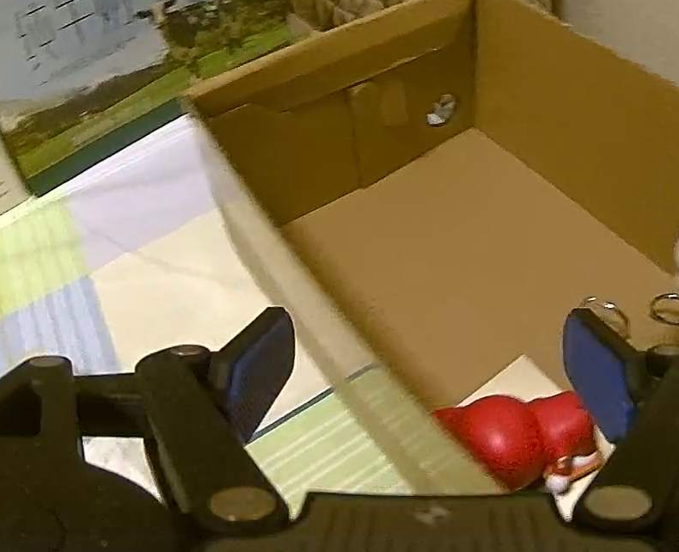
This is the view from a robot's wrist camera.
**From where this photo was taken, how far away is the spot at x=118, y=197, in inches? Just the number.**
18.8

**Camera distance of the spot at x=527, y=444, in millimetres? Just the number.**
262

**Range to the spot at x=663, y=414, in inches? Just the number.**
3.0

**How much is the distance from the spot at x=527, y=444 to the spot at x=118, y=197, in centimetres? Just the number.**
35.6

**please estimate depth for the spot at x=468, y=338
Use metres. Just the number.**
0.365

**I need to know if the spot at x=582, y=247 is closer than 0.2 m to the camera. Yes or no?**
no

